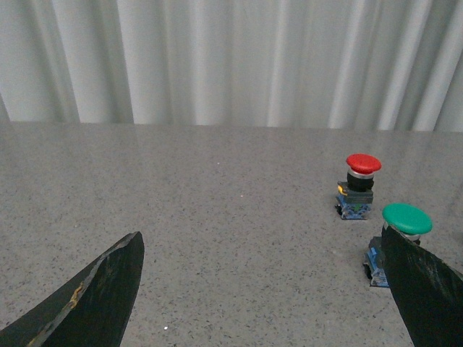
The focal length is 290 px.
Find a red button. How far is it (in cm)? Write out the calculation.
Pixel: (362, 164)
Endpoints: (346, 160), (380, 167)
Span in the image = sqrt((380 - 346)^2 + (167 - 160)^2) = 35 px
True span: about 3.8 cm
Depth = focal length * true span / span in the image = 290 * 3.8 / 35 = 31.5 cm
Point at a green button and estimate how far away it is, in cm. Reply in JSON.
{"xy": [406, 217], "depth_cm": 24.7}
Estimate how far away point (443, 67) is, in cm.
57.9
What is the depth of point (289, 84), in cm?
61.5
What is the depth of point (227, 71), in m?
0.62
